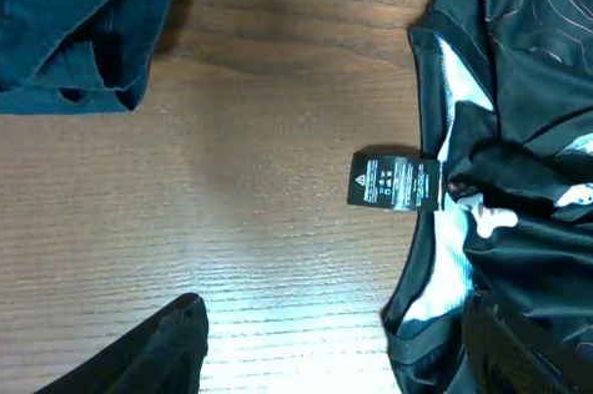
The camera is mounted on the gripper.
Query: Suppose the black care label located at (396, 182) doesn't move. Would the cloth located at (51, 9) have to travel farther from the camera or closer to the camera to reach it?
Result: farther
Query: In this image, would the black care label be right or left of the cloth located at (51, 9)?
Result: right
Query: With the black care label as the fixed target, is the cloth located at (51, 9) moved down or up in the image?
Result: down
